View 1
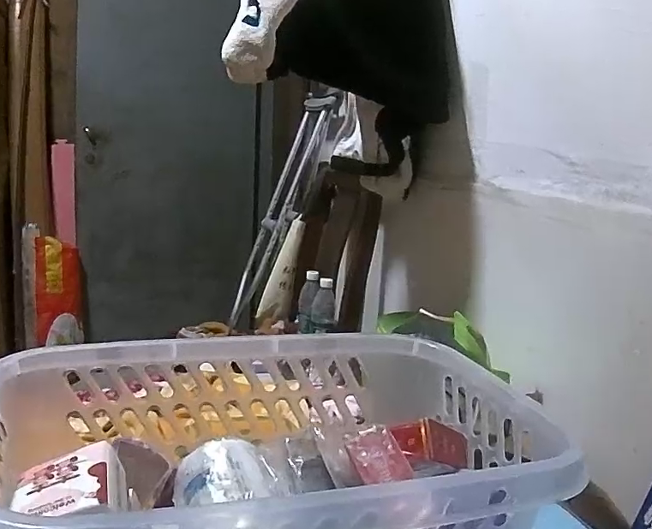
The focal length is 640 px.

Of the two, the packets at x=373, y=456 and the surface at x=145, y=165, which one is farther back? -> the surface at x=145, y=165
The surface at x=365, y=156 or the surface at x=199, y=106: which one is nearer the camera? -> the surface at x=365, y=156
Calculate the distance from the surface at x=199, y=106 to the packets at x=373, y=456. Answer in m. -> 2.45 metres
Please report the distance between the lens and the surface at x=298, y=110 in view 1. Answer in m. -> 2.47 metres
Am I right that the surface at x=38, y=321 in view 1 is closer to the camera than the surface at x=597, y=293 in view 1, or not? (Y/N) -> N
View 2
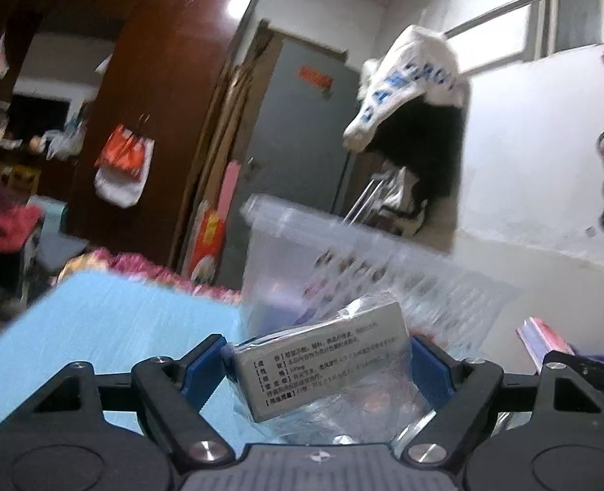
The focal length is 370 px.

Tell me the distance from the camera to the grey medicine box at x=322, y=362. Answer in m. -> 0.13 metres
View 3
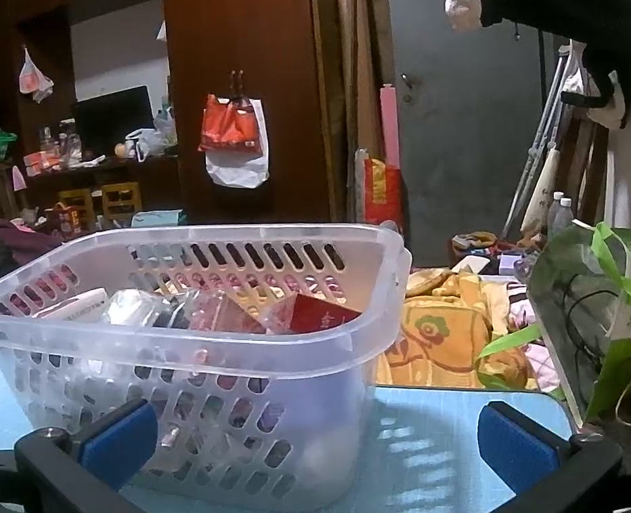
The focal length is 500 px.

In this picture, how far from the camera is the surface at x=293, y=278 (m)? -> 0.40 metres
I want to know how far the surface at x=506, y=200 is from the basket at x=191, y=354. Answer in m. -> 2.51 metres
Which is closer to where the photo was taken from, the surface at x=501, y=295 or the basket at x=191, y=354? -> the basket at x=191, y=354
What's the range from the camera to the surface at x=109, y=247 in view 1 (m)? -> 2.50 metres
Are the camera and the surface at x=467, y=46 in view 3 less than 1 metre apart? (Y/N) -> N
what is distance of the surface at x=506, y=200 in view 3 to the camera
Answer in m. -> 2.48 metres
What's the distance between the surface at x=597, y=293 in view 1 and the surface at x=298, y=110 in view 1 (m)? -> 1.73 metres
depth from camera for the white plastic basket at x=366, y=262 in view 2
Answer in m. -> 0.29 metres
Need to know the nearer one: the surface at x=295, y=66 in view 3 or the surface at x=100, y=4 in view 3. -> the surface at x=295, y=66 in view 3
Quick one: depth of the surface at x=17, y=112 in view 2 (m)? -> 2.07 metres
